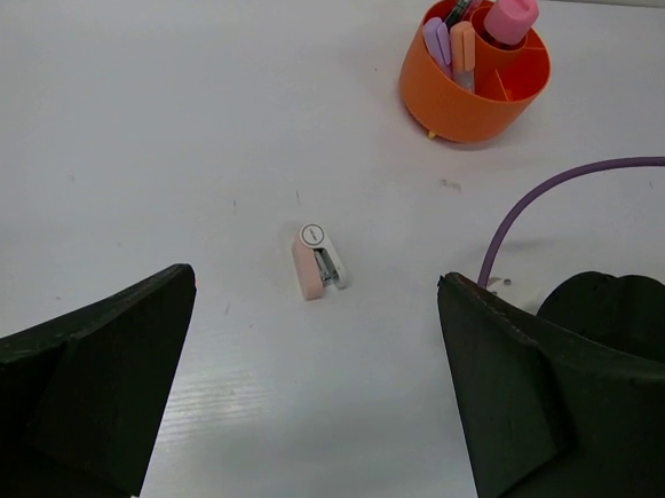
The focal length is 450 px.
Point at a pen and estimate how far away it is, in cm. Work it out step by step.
Location: (462, 31)
Endpoints: (462, 22), (462, 87)
Span in pixels = 87 − 22 = 65 px
Real span ≈ 6.3 cm
Distance = focal length × real span / span in pixels = 450 × 6.3 / 65 = 43.6 cm
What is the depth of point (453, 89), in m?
0.448
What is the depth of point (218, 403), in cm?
36.8
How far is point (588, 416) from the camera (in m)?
0.062
